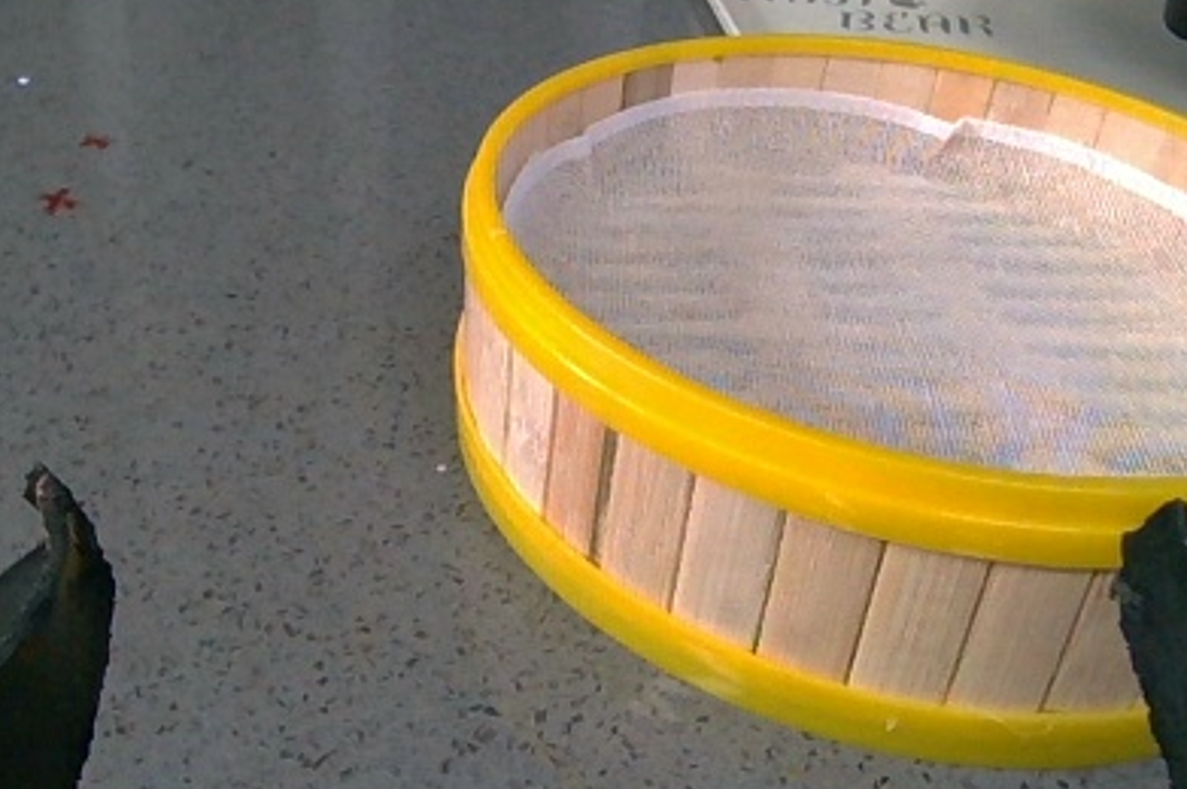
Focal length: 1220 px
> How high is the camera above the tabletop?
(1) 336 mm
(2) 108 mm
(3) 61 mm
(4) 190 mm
(4)
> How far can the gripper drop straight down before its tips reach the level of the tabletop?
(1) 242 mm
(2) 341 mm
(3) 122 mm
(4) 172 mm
(3)
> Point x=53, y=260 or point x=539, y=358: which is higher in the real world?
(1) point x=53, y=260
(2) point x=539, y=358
(2)
